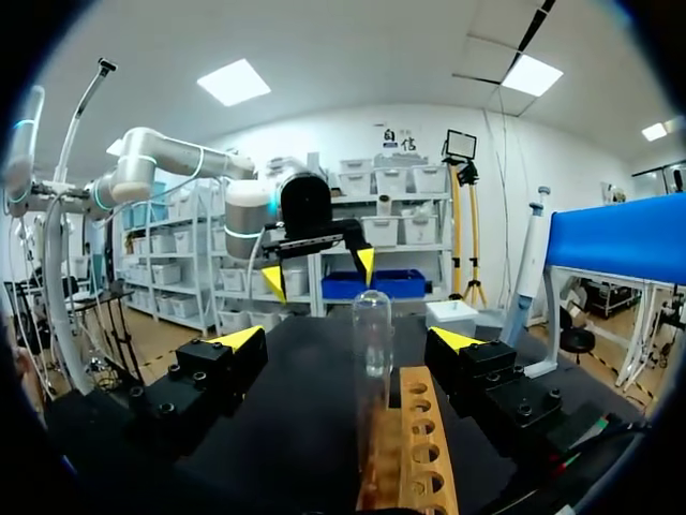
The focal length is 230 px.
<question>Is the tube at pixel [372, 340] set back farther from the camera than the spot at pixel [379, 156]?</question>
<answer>No</answer>
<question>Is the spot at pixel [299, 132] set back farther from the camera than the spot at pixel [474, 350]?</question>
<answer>Yes</answer>
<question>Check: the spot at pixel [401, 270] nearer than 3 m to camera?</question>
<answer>Yes</answer>
